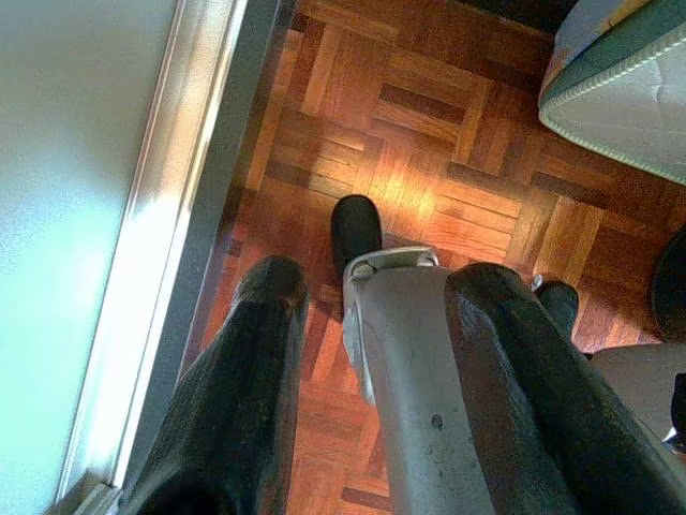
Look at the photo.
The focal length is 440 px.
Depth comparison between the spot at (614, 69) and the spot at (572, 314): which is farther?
spot at (572, 314)
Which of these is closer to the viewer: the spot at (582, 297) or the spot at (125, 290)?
spot at (125, 290)
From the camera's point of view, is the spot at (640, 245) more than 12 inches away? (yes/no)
Yes
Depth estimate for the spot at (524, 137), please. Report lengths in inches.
24.5
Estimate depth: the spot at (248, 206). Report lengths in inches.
24.0
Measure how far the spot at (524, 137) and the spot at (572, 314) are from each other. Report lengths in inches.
10.2
